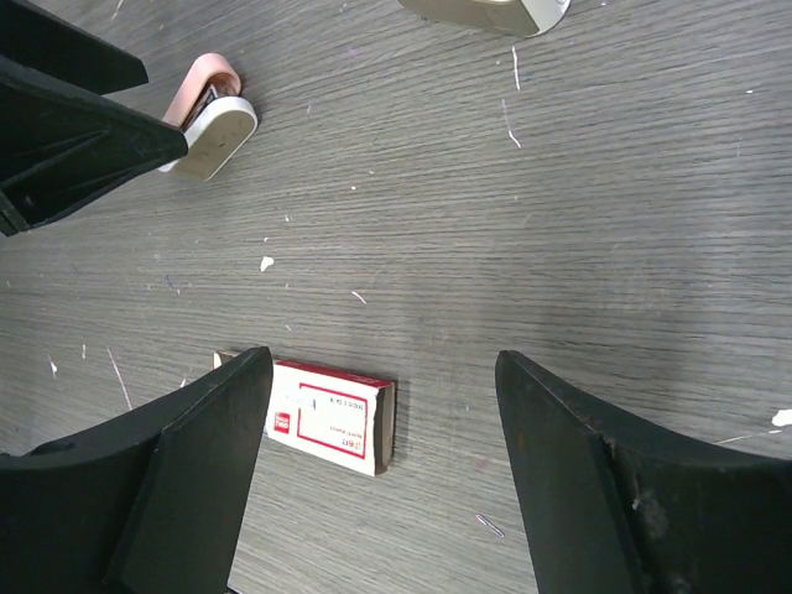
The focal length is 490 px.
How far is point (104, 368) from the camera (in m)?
0.362
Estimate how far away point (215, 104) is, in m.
0.242
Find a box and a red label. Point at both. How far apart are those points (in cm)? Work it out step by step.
Box: pixel (328, 413), depth ~ 22.3 cm
Red label: pixel (281, 420), depth ~ 24.0 cm
Difference in the image plane ~ 2.6 cm
Depth difference = 24.0 - 22.3 = 1.7 cm
Straight-line distance = sqrt(difference in the image plane**2 + depth difference**2) = sqrt(2.6**2 + 1.7**2) = 3.1 cm
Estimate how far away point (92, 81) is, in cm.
26.3
